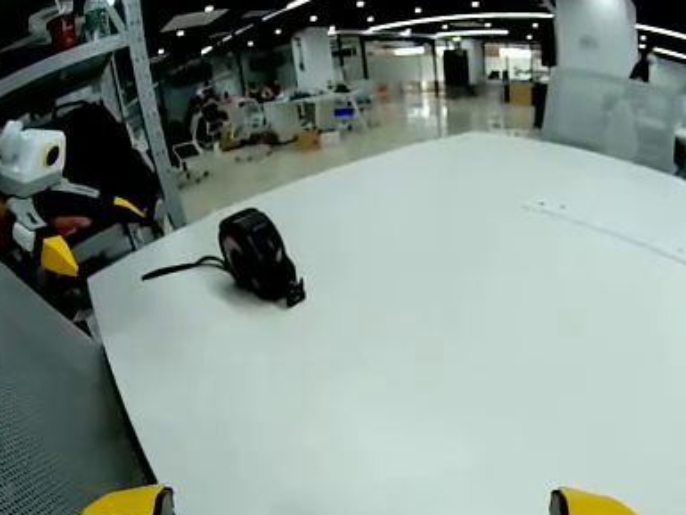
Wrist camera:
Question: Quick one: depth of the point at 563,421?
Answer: approx. 19.1 centimetres

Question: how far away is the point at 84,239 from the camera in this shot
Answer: approx. 100.3 centimetres

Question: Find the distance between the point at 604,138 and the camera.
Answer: approx. 89.4 centimetres

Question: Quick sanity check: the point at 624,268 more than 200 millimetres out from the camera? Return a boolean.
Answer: true

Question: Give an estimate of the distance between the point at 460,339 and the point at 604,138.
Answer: approx. 102.2 centimetres

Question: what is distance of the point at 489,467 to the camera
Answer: approx. 17.7 centimetres

